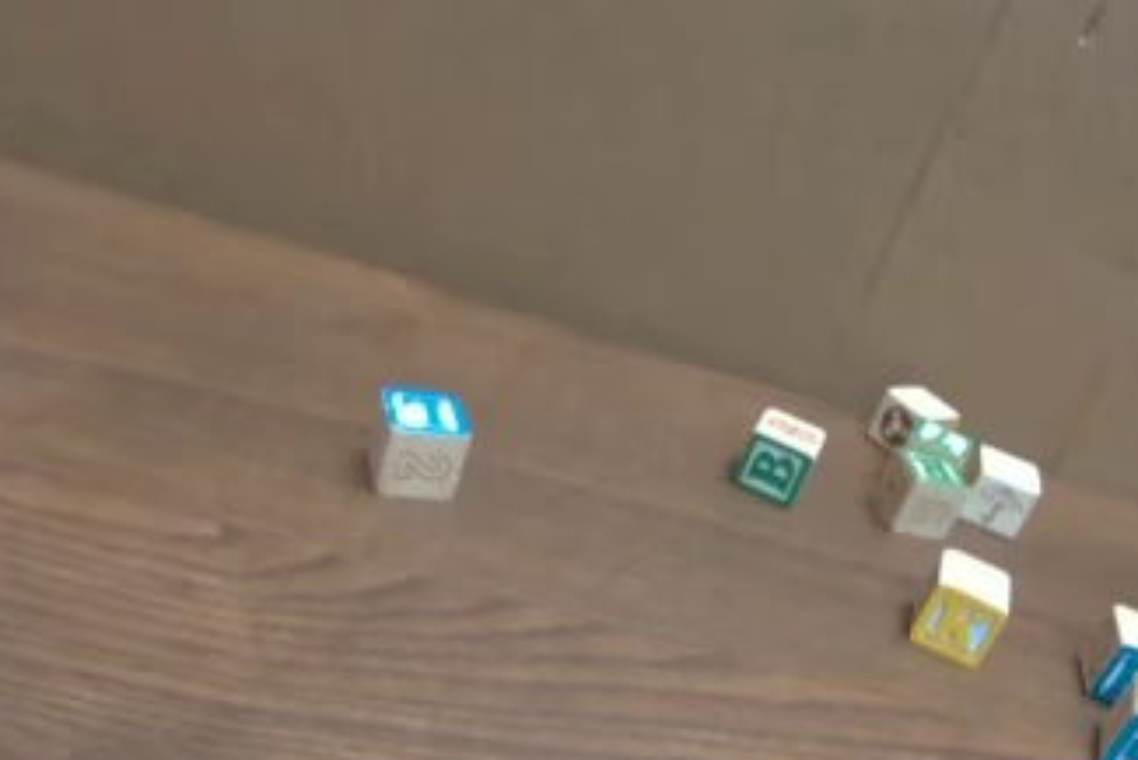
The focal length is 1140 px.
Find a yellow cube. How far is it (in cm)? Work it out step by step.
Pixel: (968, 607)
Opposite edges: (944, 652), (983, 566)
Size in pixels = √((983 - 944)² + (652 - 566)²) = 94 px
True size ≈ 3.8 cm
Depth = focal length × true size / size in pixels = 1140 × 3.8 / 94 = 46.1 cm
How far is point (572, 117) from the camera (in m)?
0.575
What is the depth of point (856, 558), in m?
0.499
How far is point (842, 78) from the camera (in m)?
0.559
